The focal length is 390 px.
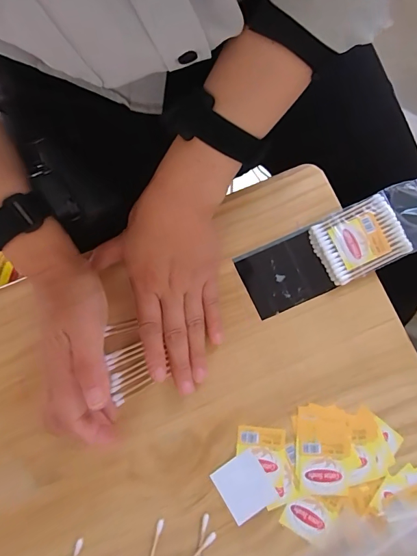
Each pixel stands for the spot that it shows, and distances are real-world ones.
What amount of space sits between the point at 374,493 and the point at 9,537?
286 millimetres

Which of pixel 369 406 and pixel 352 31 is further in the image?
pixel 369 406

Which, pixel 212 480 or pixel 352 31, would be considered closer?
pixel 352 31

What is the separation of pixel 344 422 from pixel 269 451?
0.065 meters

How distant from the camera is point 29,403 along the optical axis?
34.8 centimetres

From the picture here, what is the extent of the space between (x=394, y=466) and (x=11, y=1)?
1.314 feet

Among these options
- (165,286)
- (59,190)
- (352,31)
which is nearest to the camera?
(352,31)

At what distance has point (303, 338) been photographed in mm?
341

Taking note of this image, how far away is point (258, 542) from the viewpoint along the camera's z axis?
325mm

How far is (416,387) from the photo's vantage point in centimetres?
33.0

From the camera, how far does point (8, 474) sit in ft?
1.121

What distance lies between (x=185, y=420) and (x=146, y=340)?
0.076 m

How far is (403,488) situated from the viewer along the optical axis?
0.321 meters

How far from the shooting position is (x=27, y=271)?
12.00 inches

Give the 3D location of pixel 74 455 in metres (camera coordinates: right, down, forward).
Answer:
(-0.106, 0.140, 0.343)

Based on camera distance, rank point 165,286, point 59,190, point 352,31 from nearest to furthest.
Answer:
point 352,31 → point 59,190 → point 165,286

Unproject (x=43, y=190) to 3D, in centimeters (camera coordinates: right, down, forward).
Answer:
(-11.9, -6.7, 28.6)

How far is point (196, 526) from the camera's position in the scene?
32.9cm

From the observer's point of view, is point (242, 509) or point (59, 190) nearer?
point (59, 190)

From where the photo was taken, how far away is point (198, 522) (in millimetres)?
329

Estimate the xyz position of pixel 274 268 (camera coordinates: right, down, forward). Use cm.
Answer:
(6.2, -1.2, 34.7)

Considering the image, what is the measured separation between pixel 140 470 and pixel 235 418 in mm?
86

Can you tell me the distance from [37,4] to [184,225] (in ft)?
0.531
